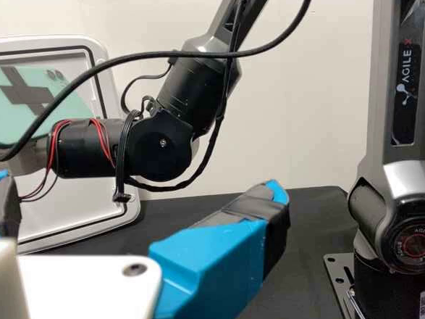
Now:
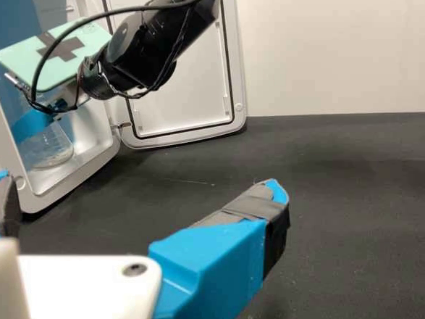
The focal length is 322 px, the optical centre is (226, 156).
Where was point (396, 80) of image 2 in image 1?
[285, 158]
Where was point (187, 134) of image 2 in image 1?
[70, 233]
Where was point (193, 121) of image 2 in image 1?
[78, 218]
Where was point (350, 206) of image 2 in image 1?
out of view
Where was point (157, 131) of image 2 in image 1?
[33, 235]
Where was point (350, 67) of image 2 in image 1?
[243, 148]
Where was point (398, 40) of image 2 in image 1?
[281, 123]
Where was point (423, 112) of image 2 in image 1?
[313, 187]
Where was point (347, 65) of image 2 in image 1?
[240, 146]
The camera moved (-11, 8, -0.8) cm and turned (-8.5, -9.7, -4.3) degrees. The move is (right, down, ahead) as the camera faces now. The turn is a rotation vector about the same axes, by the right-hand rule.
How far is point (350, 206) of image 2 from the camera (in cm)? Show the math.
Match in image 1: out of view, so can't triangulate
Depth: about 41.0 cm
